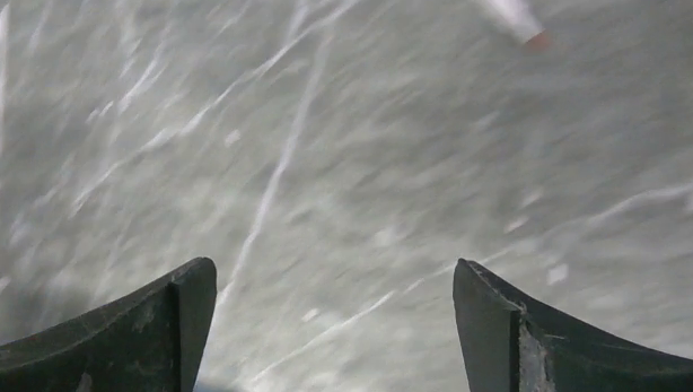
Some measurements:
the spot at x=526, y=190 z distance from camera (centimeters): 24.6
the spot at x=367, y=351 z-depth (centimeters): 25.6
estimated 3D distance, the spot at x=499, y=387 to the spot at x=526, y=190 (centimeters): 16.2
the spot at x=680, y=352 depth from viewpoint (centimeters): 22.6
